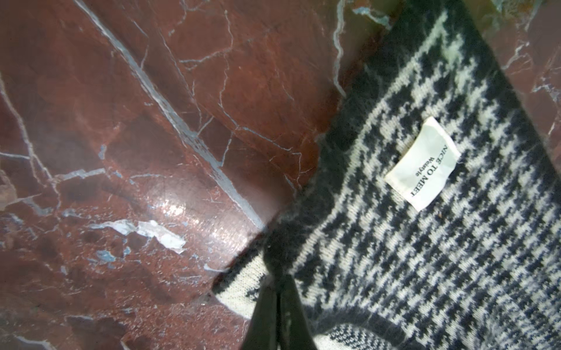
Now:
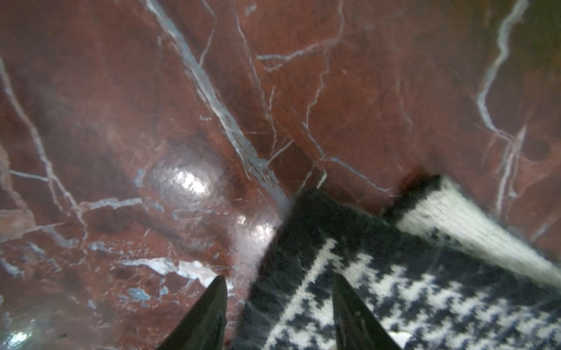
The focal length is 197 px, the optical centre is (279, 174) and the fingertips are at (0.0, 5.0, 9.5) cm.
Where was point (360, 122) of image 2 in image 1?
[258, 101]
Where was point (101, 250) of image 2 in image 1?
[72, 216]
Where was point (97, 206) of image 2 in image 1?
[69, 177]
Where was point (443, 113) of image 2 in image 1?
[313, 91]
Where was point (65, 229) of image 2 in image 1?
[42, 199]
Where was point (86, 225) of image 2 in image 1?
[59, 194]
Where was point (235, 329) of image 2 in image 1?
[193, 284]
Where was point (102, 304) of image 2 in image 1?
[73, 269]
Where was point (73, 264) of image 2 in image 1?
[48, 231]
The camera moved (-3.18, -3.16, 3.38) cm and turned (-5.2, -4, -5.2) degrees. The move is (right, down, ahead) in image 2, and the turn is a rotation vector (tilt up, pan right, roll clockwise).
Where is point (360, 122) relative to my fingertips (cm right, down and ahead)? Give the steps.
Match in image 1: (258, 101)
Lens distortion: small
Without the rotation = (258, 101) rotated by (5.2, 4, 5.2) degrees = (279, 79)
Disparity in x = 279 - 360 = -81 px
Pixels from centre = 279 - 279 = 0 px
Depth = (focal length * move right - pixels from centre * move ahead) / disparity = (197 * (-3.18) - 0 * 3.38) / (-81) = (-626.46 - 0) / (-81) = -626.46 / (-81) = 7.7 cm
Right of the camera = (x - centre x) * depth / focal length = (360 - 279) * 7.7 / 197 = 3.2 cm
Down from the camera = (y - centre y) * depth / focal length = (122 - 174) * 7.7 / 197 = -2.0 cm
From the fingertips = (right, down, depth) - fingertips = (3.2, -2.0, 7.7) - (0.0, 5.0, 9.5) = (3.2, -7.0, -1.8) cm
Between the fingers? no
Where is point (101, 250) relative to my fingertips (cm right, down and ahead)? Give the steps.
Match in image 1: (72, 216)
Lens distortion: small
Without the rotation = (72, 216) rotated by (5.2, 4, 5.2) degrees = (99, 179)
Disparity in y = 179 - 250 = -71 px
Pixels from centre = 179 - 174 = 5 px
Depth = (focal length * move down - pixels from centre * move ahead) / disparity = (197 * (-3.16) - 5 * 3.38) / (-71) = (-622.52 - 16.9) / (-71) = -639.42 / (-71) = 9.0 cm
Right of the camera ≈ -8.2 cm
Down from the camera ≈ 3.3 cm
From the fingertips = (right, down, depth) - fingertips = (-8.2, 3.3, 9.0) - (0.0, 5.0, 9.5) = (-8.2, -1.7, -0.5) cm
Between the fingers? no
